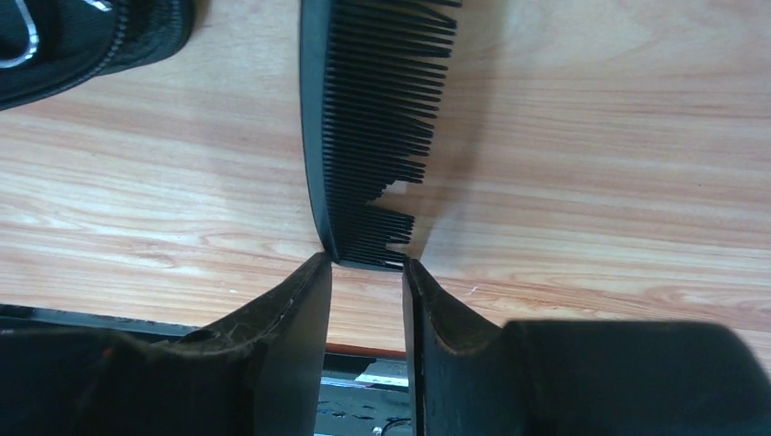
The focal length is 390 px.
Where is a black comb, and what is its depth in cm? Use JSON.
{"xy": [373, 41], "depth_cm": 9.3}
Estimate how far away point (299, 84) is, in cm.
10.1
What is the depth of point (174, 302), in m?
0.187
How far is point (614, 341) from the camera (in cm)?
3.3
